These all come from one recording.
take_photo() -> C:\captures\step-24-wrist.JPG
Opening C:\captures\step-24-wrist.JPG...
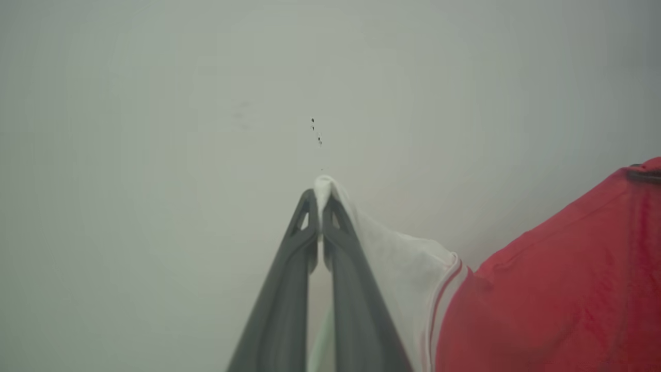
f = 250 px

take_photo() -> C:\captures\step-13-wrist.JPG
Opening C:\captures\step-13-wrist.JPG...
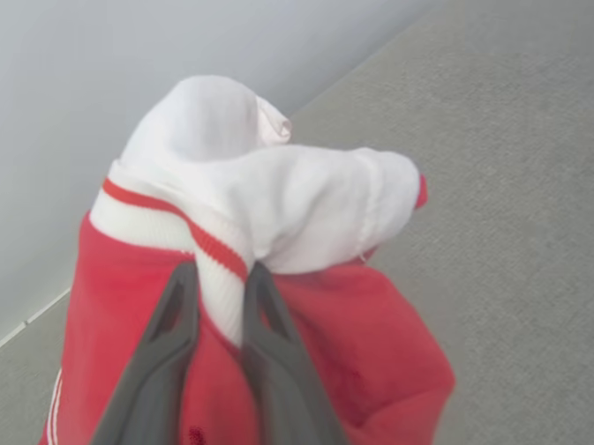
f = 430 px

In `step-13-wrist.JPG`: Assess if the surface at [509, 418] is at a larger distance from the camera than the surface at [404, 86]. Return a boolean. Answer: False
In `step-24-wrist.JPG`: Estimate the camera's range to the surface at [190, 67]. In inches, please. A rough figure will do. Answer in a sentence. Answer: It's roughly 14in from the lens.
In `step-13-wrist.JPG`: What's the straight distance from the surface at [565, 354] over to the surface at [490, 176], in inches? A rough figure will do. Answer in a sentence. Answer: My estimate is 5in.
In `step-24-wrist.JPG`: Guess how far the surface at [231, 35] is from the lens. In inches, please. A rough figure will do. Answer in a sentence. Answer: The depth is 14in.
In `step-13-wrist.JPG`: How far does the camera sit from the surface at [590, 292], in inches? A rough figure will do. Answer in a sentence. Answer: That's 11in.
